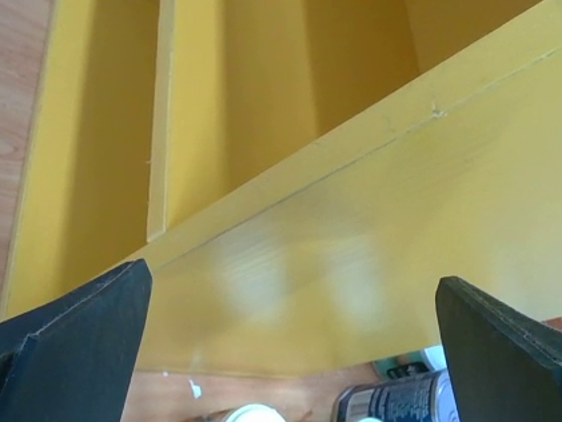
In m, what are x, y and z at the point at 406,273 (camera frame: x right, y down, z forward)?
(0.051, 0.025, 0.209)

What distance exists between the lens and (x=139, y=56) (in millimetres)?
462

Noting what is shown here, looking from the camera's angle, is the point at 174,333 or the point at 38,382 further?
the point at 174,333

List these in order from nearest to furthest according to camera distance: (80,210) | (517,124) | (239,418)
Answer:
(517,124) < (239,418) < (80,210)

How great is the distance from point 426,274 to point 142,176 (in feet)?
0.888

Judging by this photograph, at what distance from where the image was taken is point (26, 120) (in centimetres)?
37.6

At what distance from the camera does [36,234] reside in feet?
1.119

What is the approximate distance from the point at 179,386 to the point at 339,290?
21.1cm

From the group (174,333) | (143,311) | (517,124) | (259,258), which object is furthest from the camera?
(174,333)

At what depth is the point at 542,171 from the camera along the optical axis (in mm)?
137

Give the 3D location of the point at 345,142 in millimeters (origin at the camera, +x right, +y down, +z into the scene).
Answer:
(16, -17, 131)

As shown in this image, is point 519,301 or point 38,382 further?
point 519,301

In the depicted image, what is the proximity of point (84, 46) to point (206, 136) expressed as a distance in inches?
10.18

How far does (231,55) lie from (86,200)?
7.00 inches

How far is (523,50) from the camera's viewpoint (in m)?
0.100

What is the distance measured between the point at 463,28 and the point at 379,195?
0.311m

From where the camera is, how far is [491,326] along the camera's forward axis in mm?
105

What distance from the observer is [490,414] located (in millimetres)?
105

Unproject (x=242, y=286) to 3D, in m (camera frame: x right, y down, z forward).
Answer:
(-0.015, 0.030, 0.207)

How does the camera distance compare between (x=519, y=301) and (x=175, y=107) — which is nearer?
(x=175, y=107)

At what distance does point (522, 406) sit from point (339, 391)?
0.426m

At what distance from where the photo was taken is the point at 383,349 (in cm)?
35.2

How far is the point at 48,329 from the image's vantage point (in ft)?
0.312
